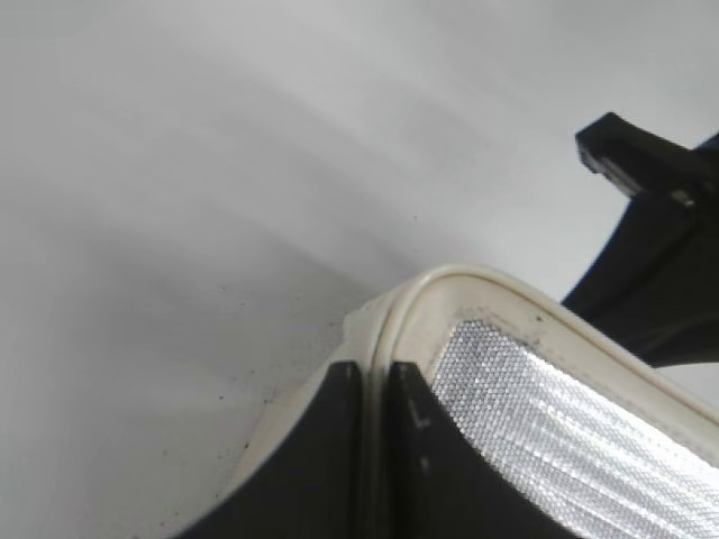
**Question:** The spot at (279, 49) closer than 5 inches to the lens?
**Answer:** no

**Question:** Depth to the spot at (420, 168), please. (in inches)
**Answer:** About 12.7 inches.

**Question:** What's the distance to the spot at (243, 40) from the camera position, in inches?
**Answer:** Looks like 12.3 inches.

**Question:** Which is closer to where the photo was taken from, the spot at (179, 33) or the spot at (230, 423)?
**Answer:** That would be the spot at (230, 423).

**Question:** Calculate the distance from the spot at (279, 49) to the spot at (243, 40). (in inches)
**Answer:** Approximately 0.8 inches.

**Question:** From this vantage point, how far off is the spot at (161, 301), in inches?
**Answer:** That's 9.7 inches.

**Question:** Compute the depth of the spot at (27, 337) in camera coordinates. (in inches)
**Answer:** 8.8 inches.

